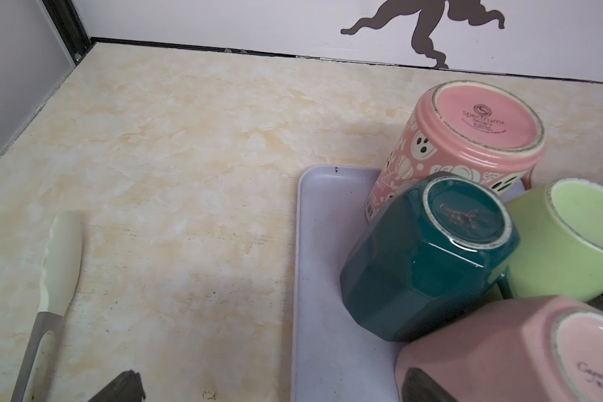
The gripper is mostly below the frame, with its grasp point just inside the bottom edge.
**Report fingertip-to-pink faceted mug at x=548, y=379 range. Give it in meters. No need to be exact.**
0.11 m.

